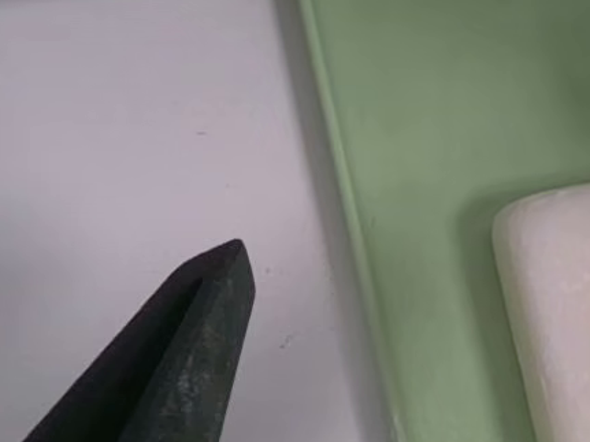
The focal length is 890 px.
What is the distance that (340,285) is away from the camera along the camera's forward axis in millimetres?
242

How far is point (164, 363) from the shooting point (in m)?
0.100

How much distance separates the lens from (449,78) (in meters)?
0.255

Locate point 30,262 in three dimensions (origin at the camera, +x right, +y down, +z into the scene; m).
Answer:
(-0.065, 0.011, 0.248)

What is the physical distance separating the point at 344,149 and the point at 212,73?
0.138 ft

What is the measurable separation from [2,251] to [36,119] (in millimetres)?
36

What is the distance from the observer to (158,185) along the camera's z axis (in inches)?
9.94

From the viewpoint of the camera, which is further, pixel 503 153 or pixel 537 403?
pixel 503 153

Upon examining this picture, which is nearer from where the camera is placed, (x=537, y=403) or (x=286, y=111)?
(x=537, y=403)

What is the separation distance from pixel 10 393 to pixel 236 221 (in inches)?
2.77

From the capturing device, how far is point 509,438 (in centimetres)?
22.6

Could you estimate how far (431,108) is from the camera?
252 mm

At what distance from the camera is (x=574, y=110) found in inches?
9.86

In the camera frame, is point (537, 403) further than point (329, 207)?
No

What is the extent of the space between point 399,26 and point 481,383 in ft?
0.344

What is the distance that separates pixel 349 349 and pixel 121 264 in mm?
63

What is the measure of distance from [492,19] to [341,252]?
82mm

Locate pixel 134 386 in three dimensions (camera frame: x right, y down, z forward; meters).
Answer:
(-0.016, 0.018, 0.098)

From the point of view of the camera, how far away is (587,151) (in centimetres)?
24.7

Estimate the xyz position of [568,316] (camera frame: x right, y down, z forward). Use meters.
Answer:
(0.067, 0.023, 0.208)

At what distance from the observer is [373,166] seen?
0.249 m
